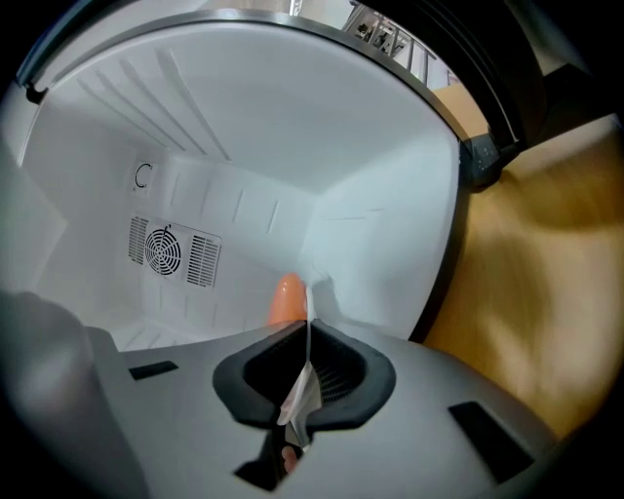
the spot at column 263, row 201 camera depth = 23.3 centimeters
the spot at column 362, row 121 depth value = 7.1 centimeters
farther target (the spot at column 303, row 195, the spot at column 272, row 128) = the spot at column 303, row 195
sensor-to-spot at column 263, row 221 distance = 23.9 centimeters
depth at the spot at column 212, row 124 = 9.9 centimeters
